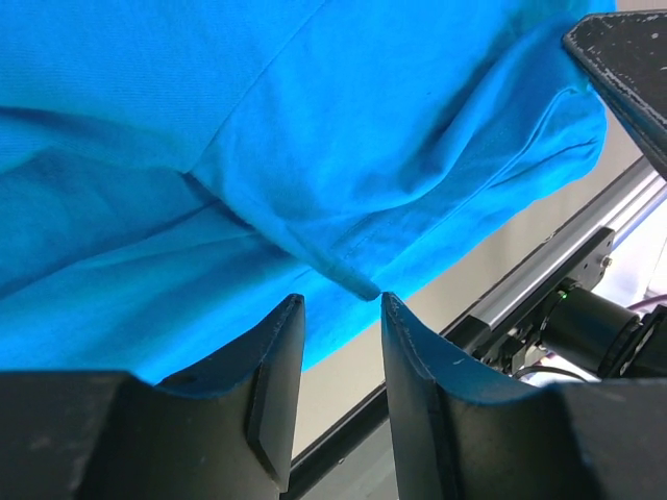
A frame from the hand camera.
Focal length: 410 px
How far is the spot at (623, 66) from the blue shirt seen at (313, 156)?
118 mm
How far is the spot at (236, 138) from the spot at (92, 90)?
38 mm
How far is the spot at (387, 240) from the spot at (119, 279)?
102 mm
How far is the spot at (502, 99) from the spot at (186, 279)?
149 mm
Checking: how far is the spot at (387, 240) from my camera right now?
174 mm
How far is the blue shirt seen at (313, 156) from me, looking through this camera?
137 mm
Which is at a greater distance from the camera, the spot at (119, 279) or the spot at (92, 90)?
the spot at (119, 279)
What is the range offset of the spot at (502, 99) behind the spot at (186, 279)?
41 mm
